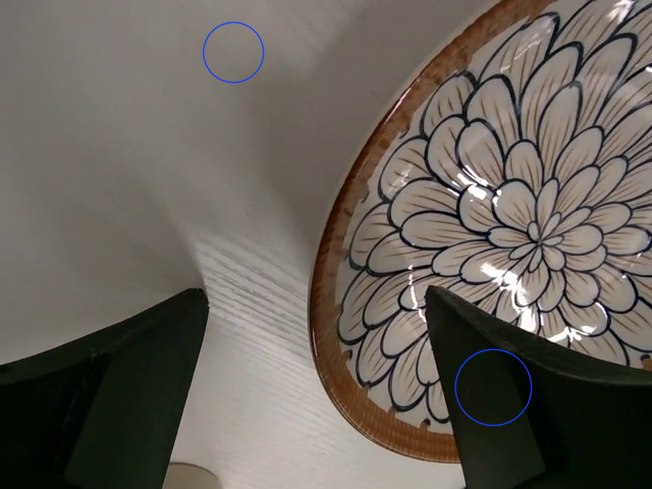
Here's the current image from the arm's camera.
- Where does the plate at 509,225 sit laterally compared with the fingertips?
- 7.8 cm right, roughly.
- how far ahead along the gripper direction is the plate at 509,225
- 2.6 cm along the approach axis.
